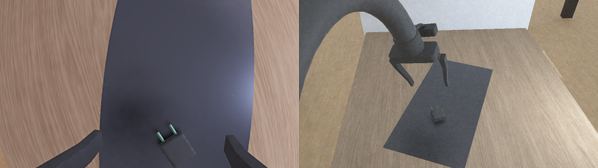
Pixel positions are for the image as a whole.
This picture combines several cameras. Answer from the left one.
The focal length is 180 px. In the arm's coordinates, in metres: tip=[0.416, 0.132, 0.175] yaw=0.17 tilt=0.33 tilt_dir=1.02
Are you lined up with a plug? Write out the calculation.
Plug: pixel (176, 147)
Going straight down, the gripper lands at: (151, 124)
Gap right in the picture ≈ 0.030 m
Gap up in the picture ≈ -0.030 m
Picture right, in the arm's axes = (cos(yaw), sin(yaw)) = (cos(0.17), sin(0.17)) = (0.986, 0.169)
Picture up, in the arm's axes = (-sin(yaw), cos(yaw)) = (-0.169, 0.986)
Move = gap right · picture right + gap up · picture up = 0.030 · (0.986, 0.169) + (-0.030) · (-0.169, 0.986) = (0.035, -0.025) m
Goal = tip + move = (0.416, 0.132) + (0.035, -0.025) = (0.451, 0.107) m
Length of the move = √(0.035² + (-0.025)²) = 0.043 m
Lined up (within 0.02 m)? 0.043 ≥ 0.02, so no
